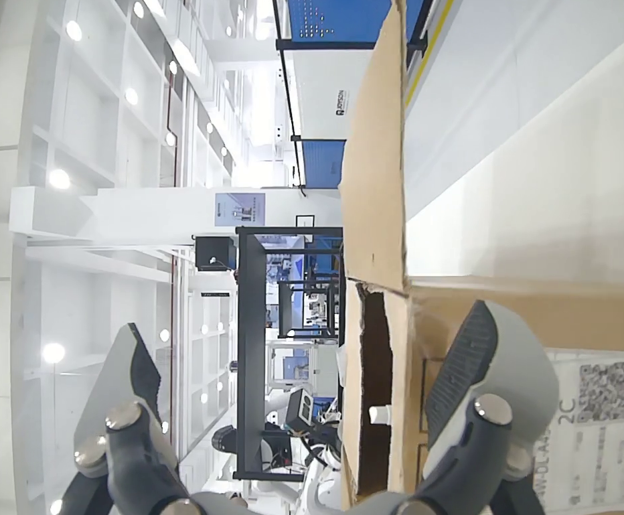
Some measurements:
Compare the depth of pixel [213, 195] and pixel [504, 424]; which is closer to the camera? -> pixel [504, 424]
What's the depth of pixel [469, 12] in this frame? Round it. Don't use digits. -> six feet
Is pixel [462, 26] in excess of 4 feet from the lens? -> yes
